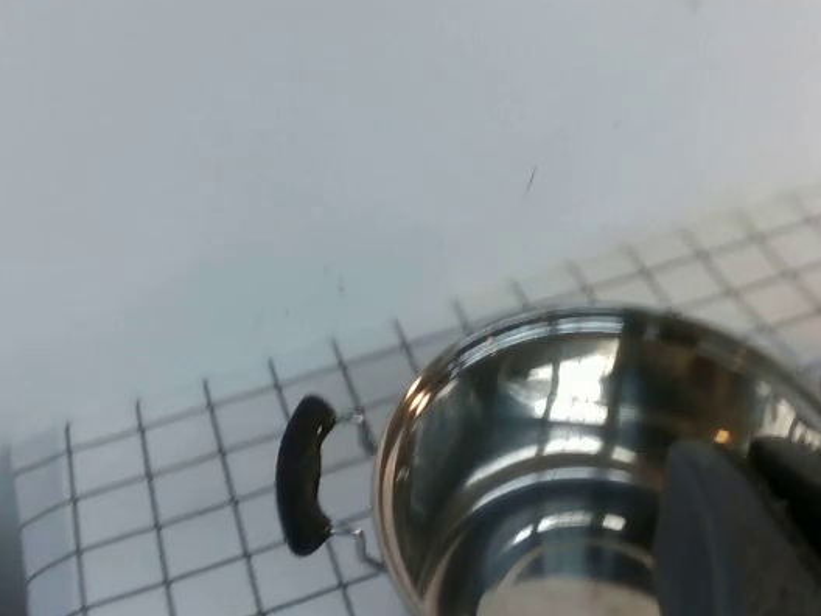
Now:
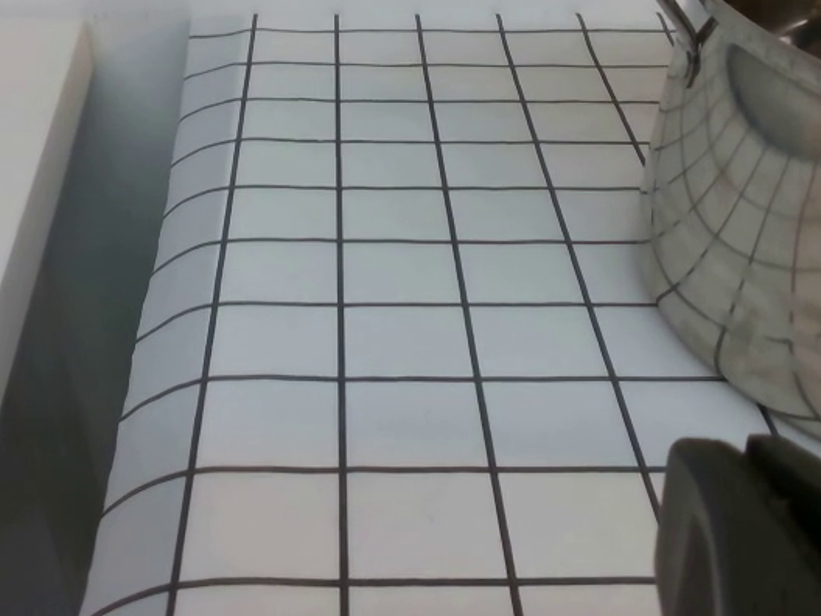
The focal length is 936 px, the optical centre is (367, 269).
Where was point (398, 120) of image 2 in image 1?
[210, 533]
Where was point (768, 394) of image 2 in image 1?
out of view
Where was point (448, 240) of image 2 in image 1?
out of view
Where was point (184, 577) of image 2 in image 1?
out of view
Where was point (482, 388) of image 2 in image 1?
out of view
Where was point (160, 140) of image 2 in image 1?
[11, 538]
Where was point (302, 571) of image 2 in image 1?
out of view
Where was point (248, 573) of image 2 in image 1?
out of view
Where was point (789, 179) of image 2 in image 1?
out of view
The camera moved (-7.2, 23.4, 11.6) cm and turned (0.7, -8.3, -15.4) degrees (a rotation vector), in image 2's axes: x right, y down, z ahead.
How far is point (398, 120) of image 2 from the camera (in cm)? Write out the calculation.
In image 1: (210, 533)
Lens distortion: small
Corrected for the turn = (210, 533) rotated by (-0.7, 8.3, 15.4) degrees = (281, 508)
Parallax in y = 508 - 120 = 388 px
Pixels from centre = 508 - 269 = 239 px
Depth = (focal length * move down - pixels from centre * move ahead) / parallax = (936 * 23.4 - 239 * 11.6) / 388 = (21902.4 - 2772.4) / 388 = 19130 / 388 = 49.3 cm
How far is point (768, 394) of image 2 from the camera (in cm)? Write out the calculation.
In image 1: out of view, so can't triangulate
Depth ≈ 33.3 cm
